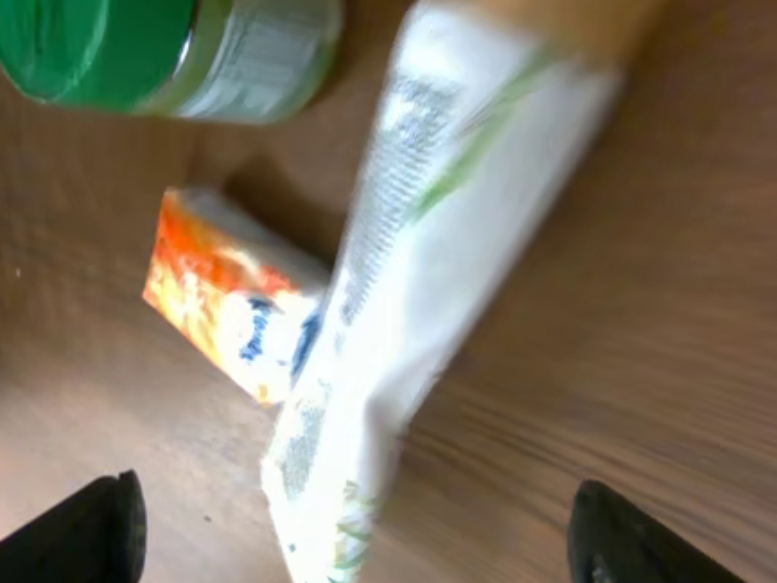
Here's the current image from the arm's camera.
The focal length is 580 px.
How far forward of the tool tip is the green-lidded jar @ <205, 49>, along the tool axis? 8.7 centimeters
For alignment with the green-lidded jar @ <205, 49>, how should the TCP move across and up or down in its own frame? Left 3.5 centimeters, then up 6.8 centimeters
